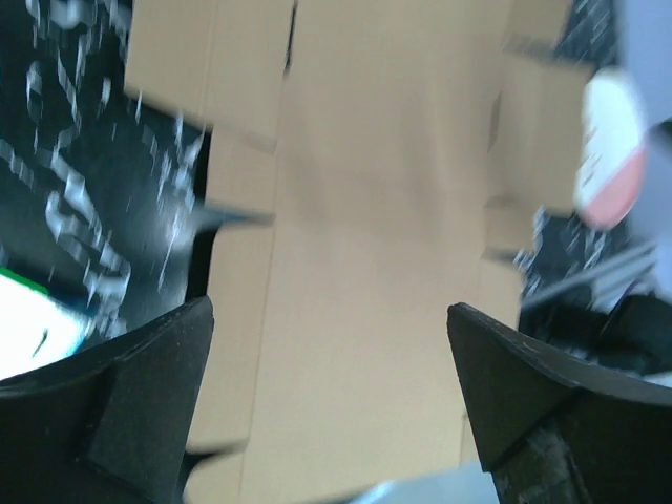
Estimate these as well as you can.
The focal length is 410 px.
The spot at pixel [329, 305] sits 14.3 in from the camera.
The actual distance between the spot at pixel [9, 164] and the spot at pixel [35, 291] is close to 3.0 in.
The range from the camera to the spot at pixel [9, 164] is 9.5 in.
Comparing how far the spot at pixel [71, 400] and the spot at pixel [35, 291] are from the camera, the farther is the spot at pixel [35, 291].
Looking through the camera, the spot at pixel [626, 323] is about 16.7 in away.
